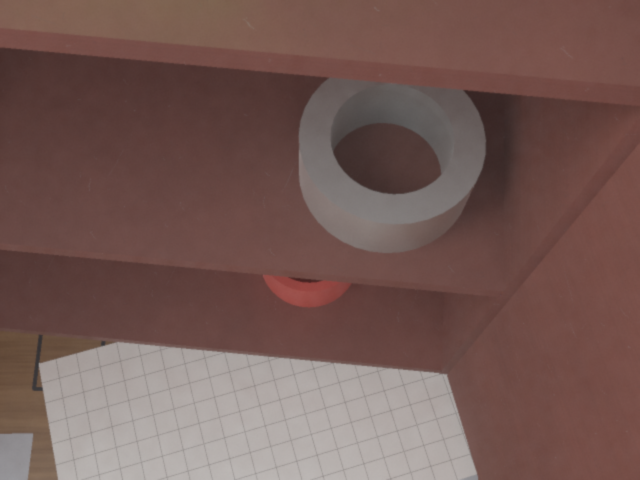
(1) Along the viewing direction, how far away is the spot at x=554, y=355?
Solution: Approximately 45.2 centimetres
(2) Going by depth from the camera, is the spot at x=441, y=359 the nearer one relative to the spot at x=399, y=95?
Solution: No
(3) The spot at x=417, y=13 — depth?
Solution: Approximately 29.0 centimetres
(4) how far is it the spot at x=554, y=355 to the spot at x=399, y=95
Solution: Approximately 18.8 centimetres
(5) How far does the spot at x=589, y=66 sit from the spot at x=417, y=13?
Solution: Approximately 6.5 centimetres
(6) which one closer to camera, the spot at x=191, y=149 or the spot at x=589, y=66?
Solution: The spot at x=589, y=66
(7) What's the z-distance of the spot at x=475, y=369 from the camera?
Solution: Approximately 62.5 centimetres
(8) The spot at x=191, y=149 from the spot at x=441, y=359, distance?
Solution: Approximately 32.3 centimetres
